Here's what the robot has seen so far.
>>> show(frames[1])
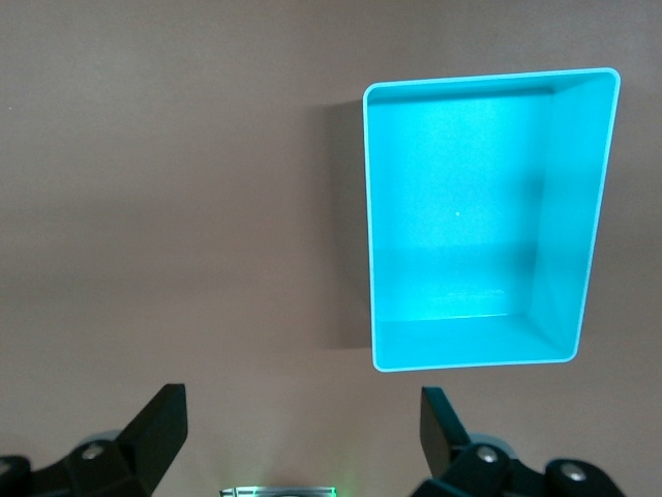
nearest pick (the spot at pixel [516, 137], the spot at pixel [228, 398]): The spot at pixel [516, 137]
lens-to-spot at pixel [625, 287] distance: 21.0 inches
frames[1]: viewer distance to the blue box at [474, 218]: 20.0 inches
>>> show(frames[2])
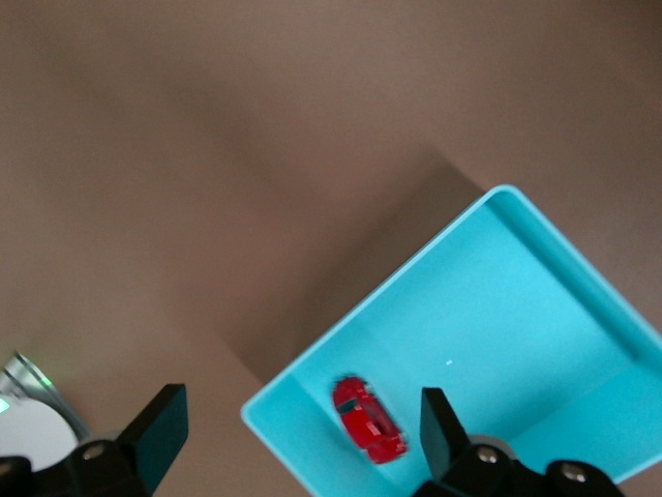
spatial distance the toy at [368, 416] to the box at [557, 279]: 9.0 inches
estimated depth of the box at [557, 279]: 15.1 inches
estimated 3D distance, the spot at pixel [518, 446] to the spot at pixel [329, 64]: 17.4 inches
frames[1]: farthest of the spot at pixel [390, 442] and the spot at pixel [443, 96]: The spot at pixel [390, 442]
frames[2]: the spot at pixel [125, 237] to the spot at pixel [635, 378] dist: 22.4 inches
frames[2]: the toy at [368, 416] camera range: 15.5 inches
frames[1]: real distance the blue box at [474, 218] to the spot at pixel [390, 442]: 14.6 inches
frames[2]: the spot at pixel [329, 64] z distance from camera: 15.6 inches
